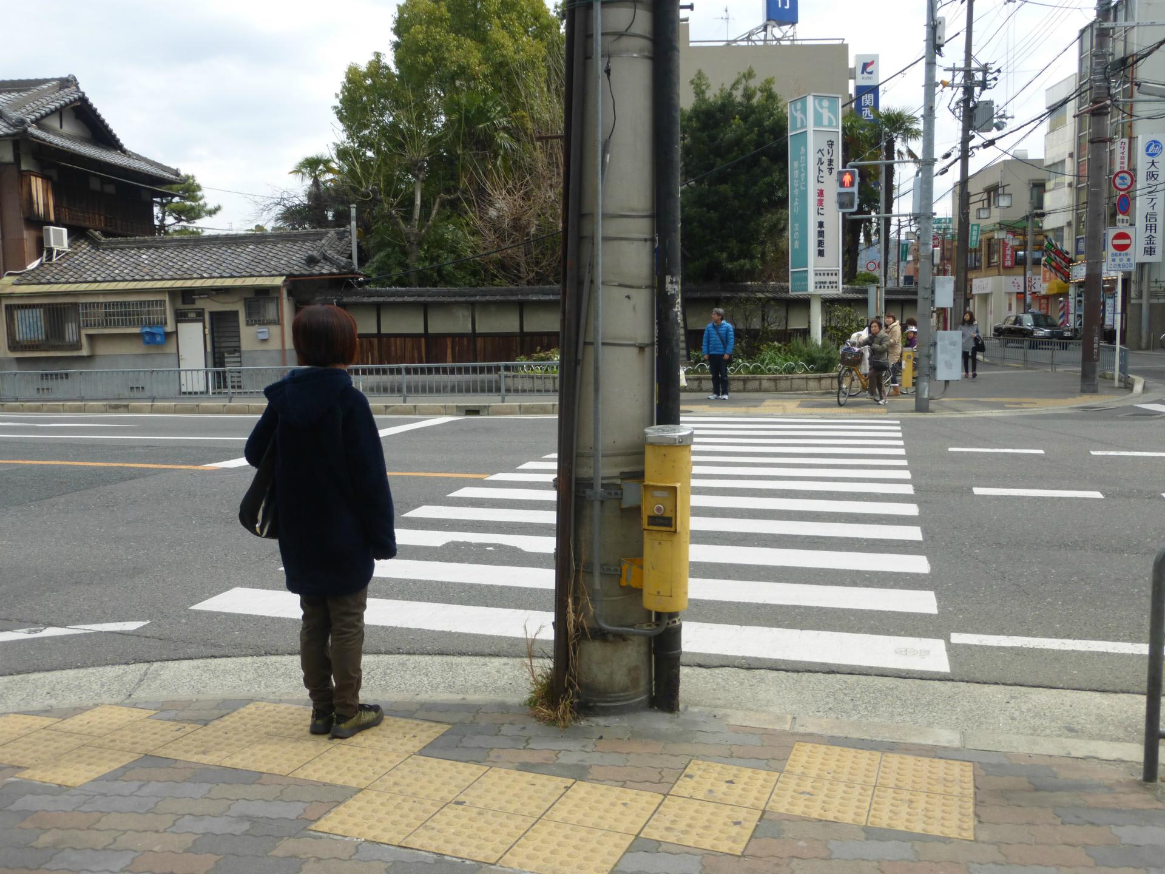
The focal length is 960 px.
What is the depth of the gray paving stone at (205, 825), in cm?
352.7
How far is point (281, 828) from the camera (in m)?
3.498
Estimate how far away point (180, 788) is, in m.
3.826
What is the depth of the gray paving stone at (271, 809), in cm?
364.3
